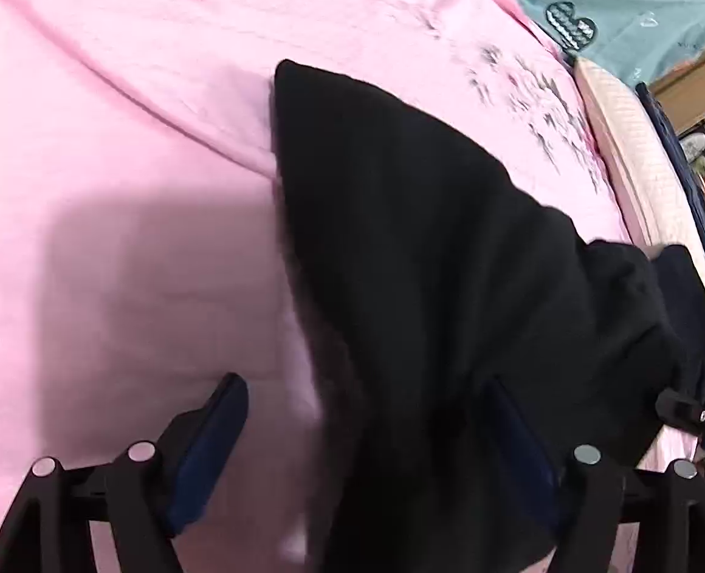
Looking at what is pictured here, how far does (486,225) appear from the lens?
0.459ft

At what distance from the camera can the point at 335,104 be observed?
15.4cm

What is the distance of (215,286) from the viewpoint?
0.132m

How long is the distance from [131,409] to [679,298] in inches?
24.80

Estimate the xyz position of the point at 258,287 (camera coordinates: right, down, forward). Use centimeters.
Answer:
(-3.6, 0.1, 14.1)

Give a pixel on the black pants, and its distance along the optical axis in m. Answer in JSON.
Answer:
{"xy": [442, 283], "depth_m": 0.134}

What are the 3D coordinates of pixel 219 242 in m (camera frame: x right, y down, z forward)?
(-0.051, -0.017, 0.137)

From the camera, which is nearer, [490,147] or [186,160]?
[186,160]

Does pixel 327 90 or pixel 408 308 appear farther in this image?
pixel 327 90

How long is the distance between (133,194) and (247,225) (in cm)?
4.8

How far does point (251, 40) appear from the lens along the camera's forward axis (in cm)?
17.3

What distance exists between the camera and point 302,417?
0.135m

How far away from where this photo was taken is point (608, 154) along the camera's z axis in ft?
1.735

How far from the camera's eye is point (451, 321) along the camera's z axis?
0.128 metres

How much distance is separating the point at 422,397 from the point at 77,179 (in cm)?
15.1

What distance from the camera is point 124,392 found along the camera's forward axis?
104mm

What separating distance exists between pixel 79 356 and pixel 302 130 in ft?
0.420

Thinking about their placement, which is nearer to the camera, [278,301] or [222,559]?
[222,559]
